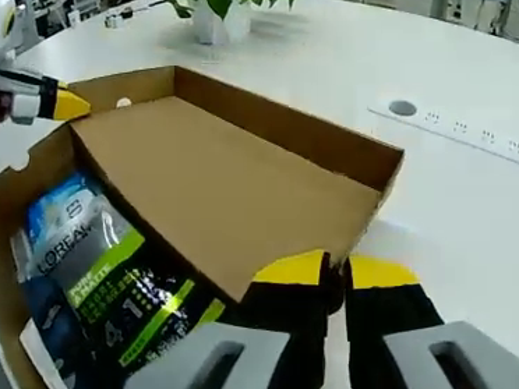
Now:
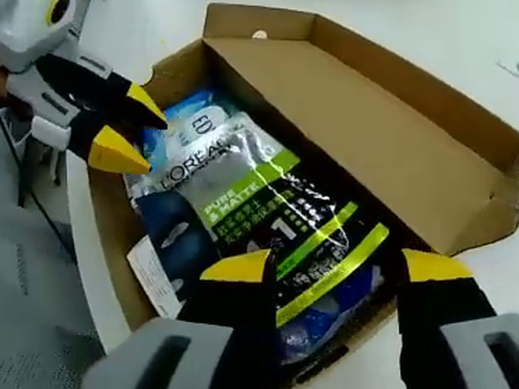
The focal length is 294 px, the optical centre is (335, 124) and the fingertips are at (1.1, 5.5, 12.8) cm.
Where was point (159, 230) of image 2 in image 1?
[39, 313]
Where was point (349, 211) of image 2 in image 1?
[187, 288]
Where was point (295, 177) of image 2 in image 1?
[141, 256]
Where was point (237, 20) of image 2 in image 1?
[100, 93]
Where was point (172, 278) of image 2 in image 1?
[54, 358]
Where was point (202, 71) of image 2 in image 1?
[73, 154]
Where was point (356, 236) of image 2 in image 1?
[196, 312]
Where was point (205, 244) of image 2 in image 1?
[73, 325]
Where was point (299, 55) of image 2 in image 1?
[162, 114]
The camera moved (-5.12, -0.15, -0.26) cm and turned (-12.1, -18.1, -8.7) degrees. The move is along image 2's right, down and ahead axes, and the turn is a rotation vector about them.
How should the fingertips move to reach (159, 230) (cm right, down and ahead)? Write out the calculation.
In image 1: (39, 313)
Lens distortion: too large to triangulate
Estimated depth ≈ 16.1 cm
Right of the camera ≈ -11.6 cm
Down from the camera ≈ 7.1 cm
From the fingertips = (right, down, depth) - fingertips = (-11.6, 7.1, 16.1) - (1.1, 5.5, 12.8) = (-12.7, 1.6, 3.3) cm
Would the fingertips close on that exact spot? no
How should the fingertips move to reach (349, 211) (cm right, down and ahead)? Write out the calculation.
In image 1: (187, 288)
Lens distortion: too large to triangulate
Estimated depth ≈ 16.0 cm
Right of the camera ≈ 0.8 cm
Down from the camera ≈ 4.9 cm
From the fingertips = (right, down, depth) - fingertips = (0.8, 4.9, 16.0) - (1.1, 5.5, 12.8) = (-0.3, -0.6, 3.2) cm
Would the fingertips close on that exact spot? no
